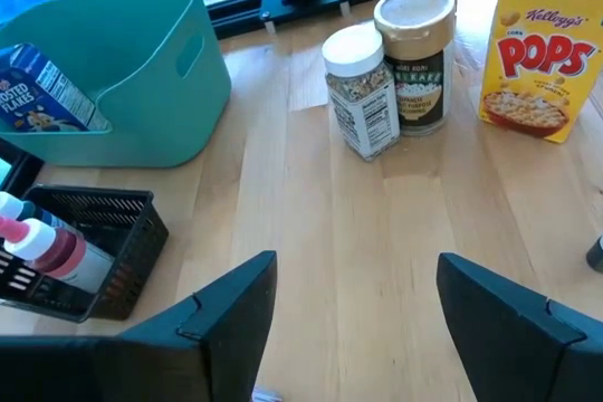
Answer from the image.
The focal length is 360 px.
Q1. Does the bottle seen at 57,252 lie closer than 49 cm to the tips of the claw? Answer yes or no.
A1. Yes.

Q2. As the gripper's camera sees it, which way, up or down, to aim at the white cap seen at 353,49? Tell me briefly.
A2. Direction: up.

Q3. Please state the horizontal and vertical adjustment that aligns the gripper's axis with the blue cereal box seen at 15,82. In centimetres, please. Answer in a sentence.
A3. It's 32.0 cm to the left and 4.9 cm up in the gripper's frame.

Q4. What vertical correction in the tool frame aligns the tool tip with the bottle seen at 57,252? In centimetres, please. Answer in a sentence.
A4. The up/down offset of the bottle seen at 57,252 from the tool axis, in the tool frame, is 6.8 cm down.

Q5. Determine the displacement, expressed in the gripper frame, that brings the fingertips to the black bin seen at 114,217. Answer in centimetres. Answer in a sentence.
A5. In the end effector's own frame, reaching the black bin seen at 114,217 takes a move of 21.5 cm to the left, 7.6 cm down and 22.9 cm forward.

